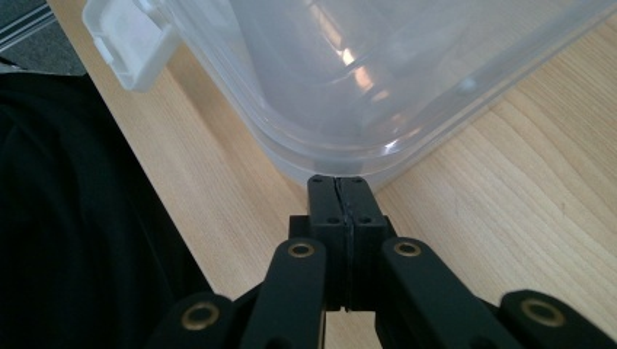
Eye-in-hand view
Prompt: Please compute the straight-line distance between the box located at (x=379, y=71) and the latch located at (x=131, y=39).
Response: About 0.17m

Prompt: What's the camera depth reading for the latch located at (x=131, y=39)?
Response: About 0.18m

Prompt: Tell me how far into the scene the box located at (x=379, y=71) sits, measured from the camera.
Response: About 0.24m

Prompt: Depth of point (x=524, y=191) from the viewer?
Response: About 0.21m

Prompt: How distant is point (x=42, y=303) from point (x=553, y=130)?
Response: About 0.35m

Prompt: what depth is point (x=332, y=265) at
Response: About 0.08m

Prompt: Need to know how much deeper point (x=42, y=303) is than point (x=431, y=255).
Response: About 0.12m

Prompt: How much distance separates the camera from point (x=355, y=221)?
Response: About 0.08m

